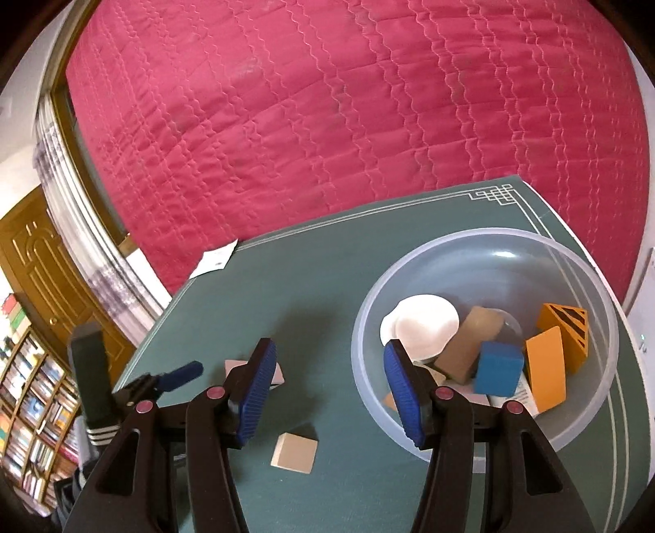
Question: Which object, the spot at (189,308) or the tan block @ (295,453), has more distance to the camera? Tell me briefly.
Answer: It would be the spot at (189,308).

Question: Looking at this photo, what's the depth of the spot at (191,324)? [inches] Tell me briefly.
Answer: I'd estimate 16.2 inches.

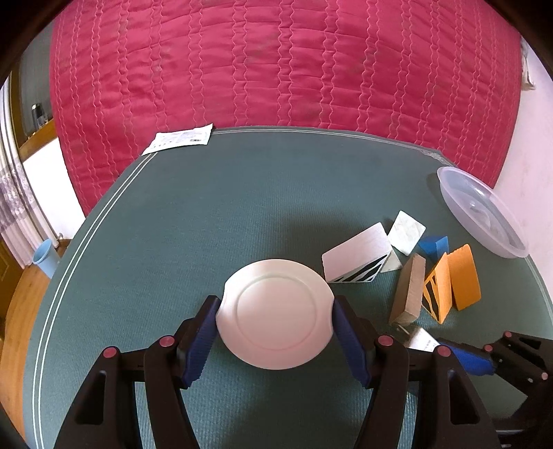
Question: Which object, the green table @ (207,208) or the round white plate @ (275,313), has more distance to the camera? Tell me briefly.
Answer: It would be the green table.

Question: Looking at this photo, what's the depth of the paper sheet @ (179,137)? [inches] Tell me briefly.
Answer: I'd estimate 15.0 inches.

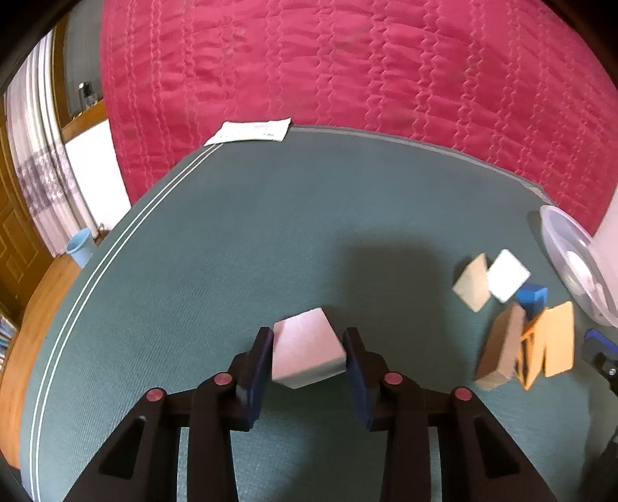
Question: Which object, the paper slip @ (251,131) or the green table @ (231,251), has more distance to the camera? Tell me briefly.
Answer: It would be the paper slip.

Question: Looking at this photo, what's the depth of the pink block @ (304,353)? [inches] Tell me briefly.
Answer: I'd estimate 4.2 inches.

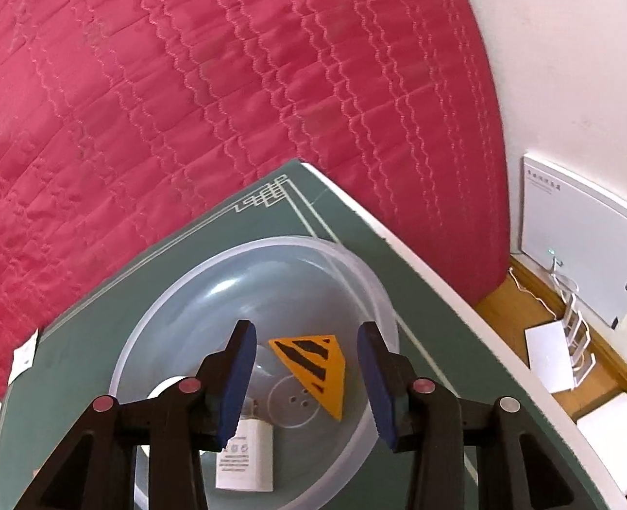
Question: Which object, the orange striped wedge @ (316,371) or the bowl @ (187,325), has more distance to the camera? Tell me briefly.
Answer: It would be the bowl.

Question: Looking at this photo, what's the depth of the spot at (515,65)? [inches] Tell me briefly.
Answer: I'd estimate 16.9 inches.

